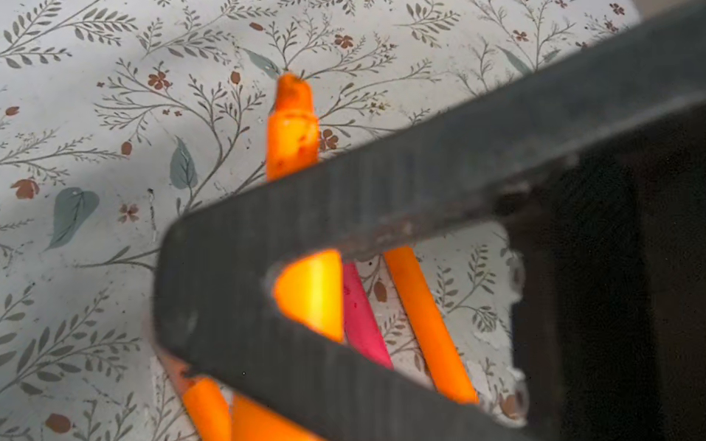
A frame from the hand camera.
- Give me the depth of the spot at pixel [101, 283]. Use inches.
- about 8.4 inches
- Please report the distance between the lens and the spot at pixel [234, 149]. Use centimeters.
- about 27.6 centimeters
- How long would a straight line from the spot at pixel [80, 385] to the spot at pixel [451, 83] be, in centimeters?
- about 29.8 centimeters
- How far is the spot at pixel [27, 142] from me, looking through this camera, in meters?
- about 0.231 meters
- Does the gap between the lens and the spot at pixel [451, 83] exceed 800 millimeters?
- no
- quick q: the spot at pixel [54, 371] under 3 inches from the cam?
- no
